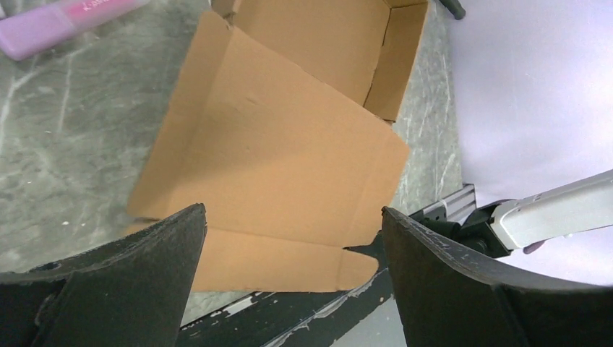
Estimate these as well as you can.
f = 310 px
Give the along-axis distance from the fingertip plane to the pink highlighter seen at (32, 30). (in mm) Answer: About 124mm.
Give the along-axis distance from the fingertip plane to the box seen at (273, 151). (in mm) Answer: About 126mm.
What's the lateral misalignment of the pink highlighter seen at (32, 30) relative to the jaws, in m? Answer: 0.179m to the left.
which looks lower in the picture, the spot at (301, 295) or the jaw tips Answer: The spot at (301, 295).
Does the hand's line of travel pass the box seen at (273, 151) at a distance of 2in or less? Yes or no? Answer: No.
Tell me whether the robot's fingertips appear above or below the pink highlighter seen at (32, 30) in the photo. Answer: Below.
